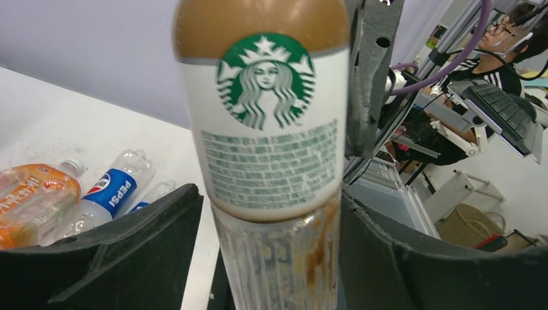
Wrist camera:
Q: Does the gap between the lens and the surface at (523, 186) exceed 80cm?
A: yep
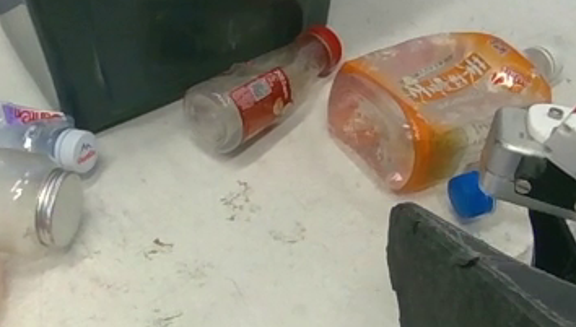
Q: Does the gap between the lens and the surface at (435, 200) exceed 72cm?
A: nope
